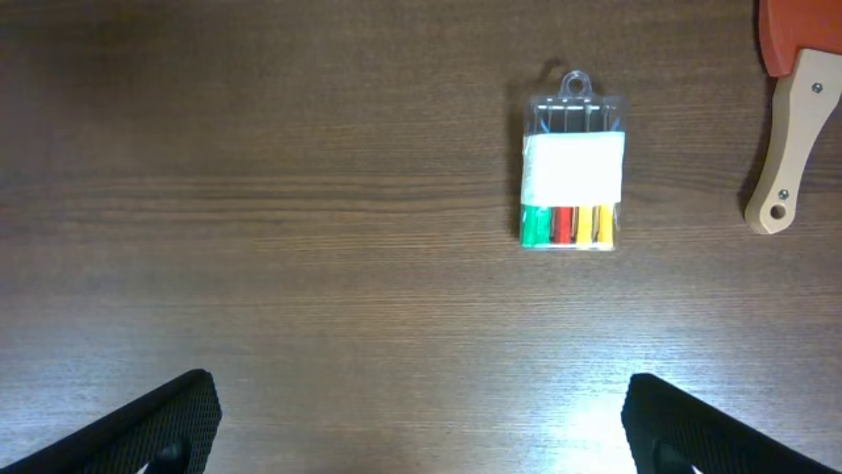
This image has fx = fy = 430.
Could you tell me the side and height adjustment to line the gripper up with the wooden handle at column 808, row 91 (meters)? No need to be exact. Tell me briefly. Go 0.27 m right and 0.04 m up.
Tell me how much farther the gripper must advance to line up with the wooden handle at column 808, row 91. I need it in meters. No need to be exact. Tell me briefly. 0.24 m in the pointing direction.
